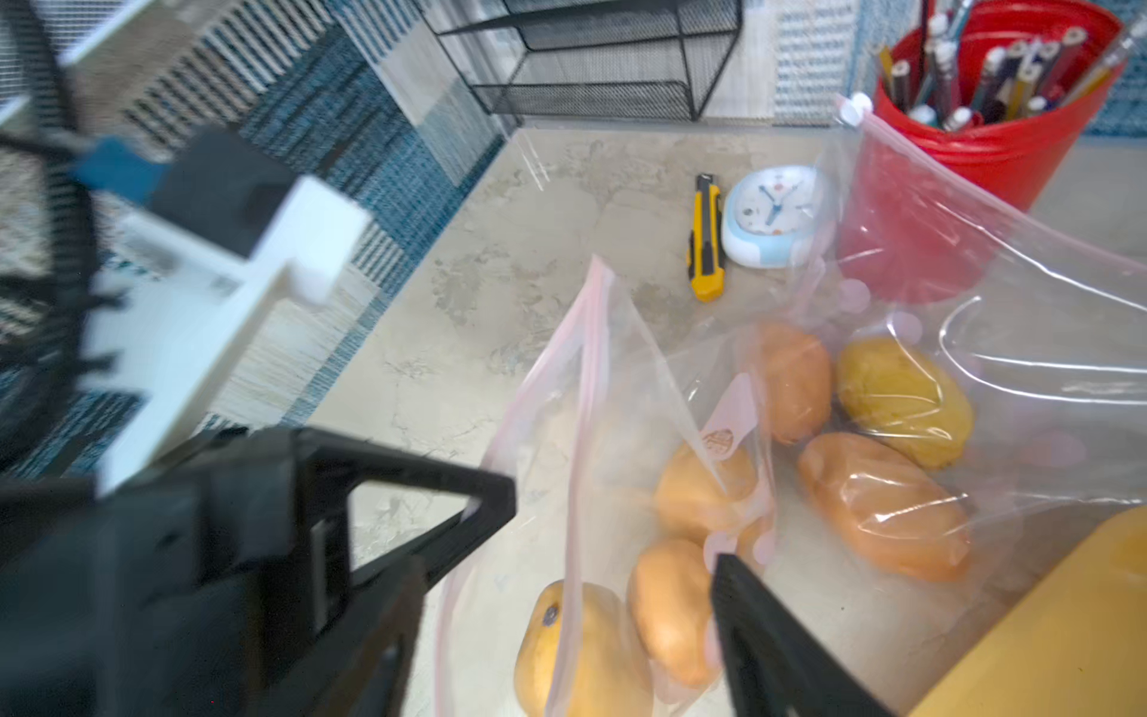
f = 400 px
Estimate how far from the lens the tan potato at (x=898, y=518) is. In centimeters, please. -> 22.5 cm.
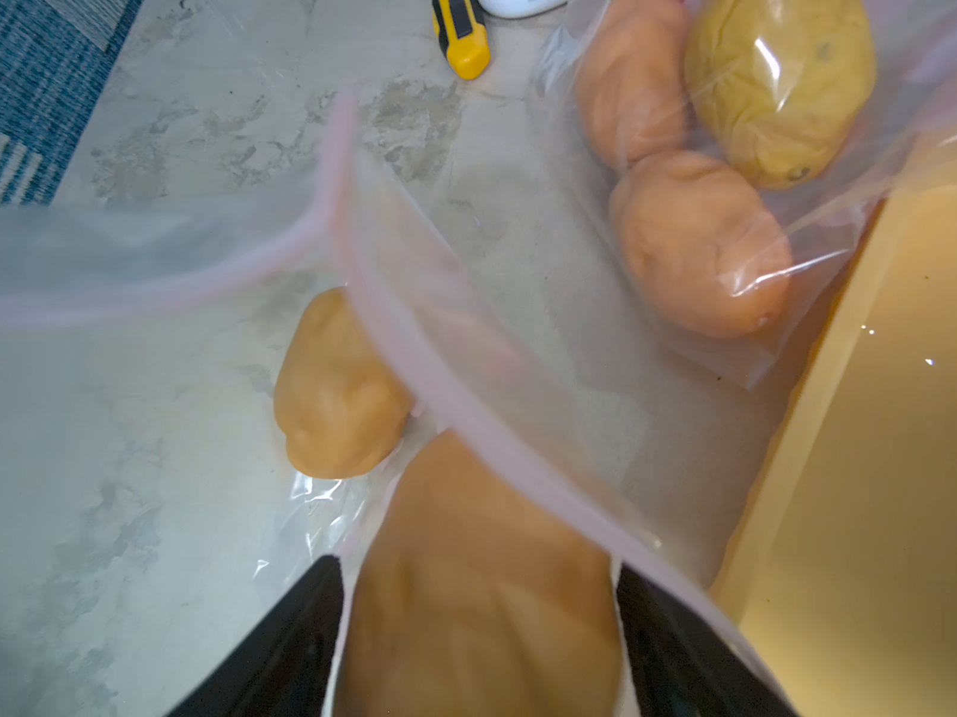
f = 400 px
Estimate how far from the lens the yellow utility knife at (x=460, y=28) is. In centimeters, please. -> 29.1 cm.
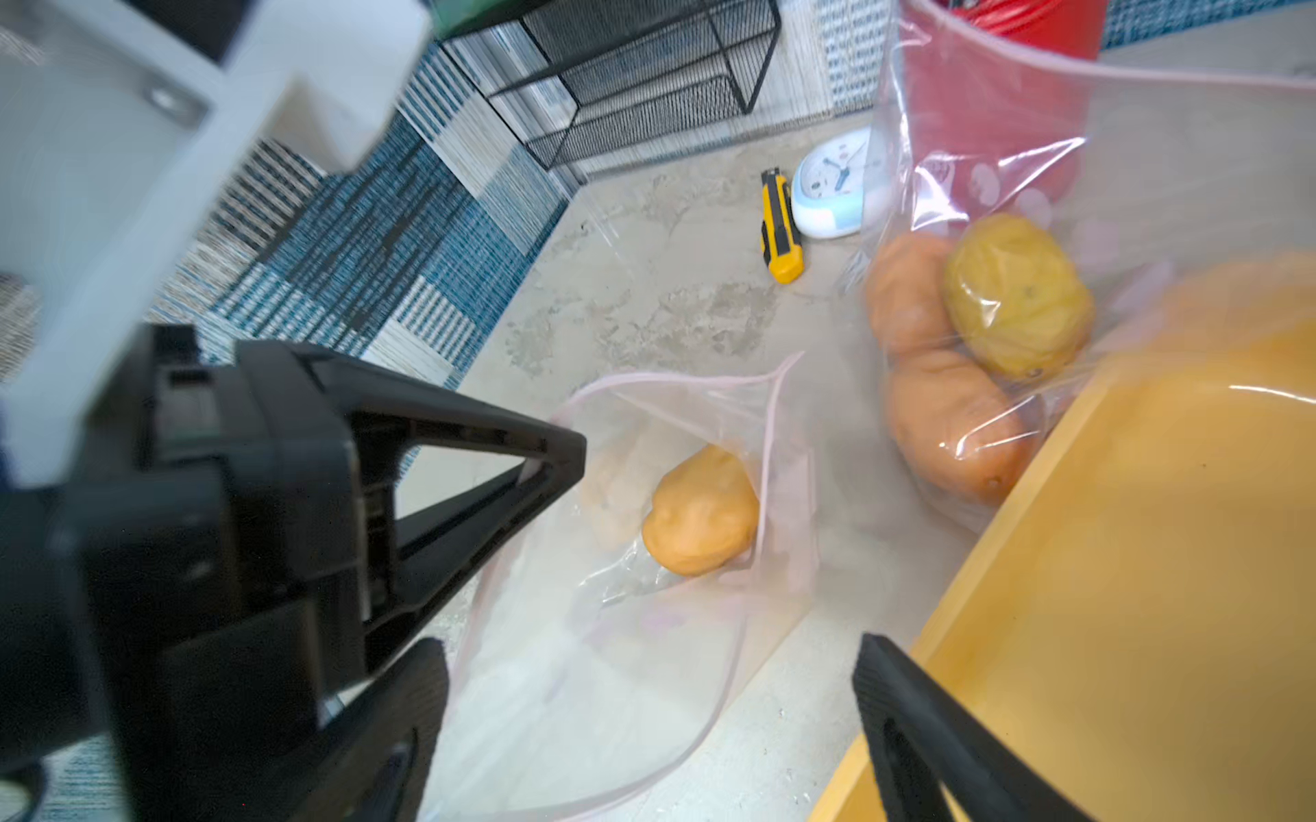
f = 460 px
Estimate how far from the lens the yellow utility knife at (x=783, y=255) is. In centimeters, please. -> 42.9 cm.
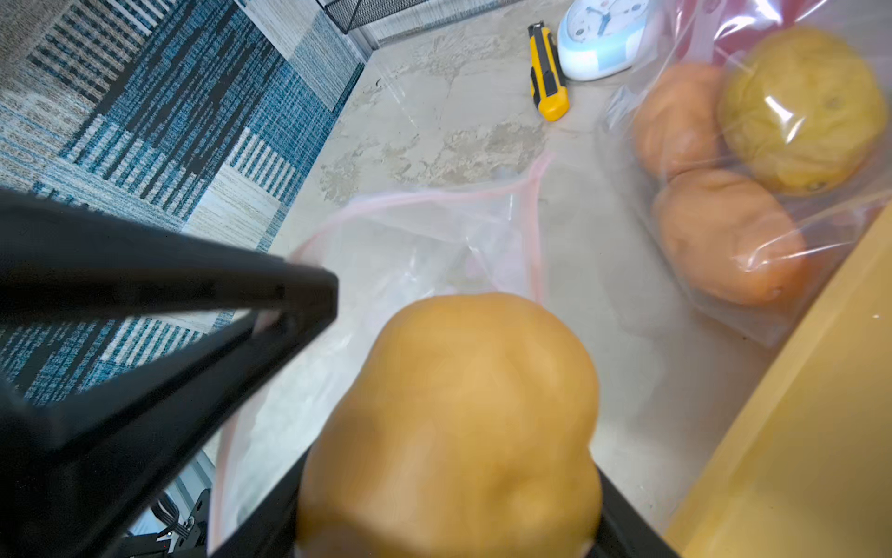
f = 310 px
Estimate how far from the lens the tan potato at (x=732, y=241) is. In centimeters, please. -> 17.4 cm.
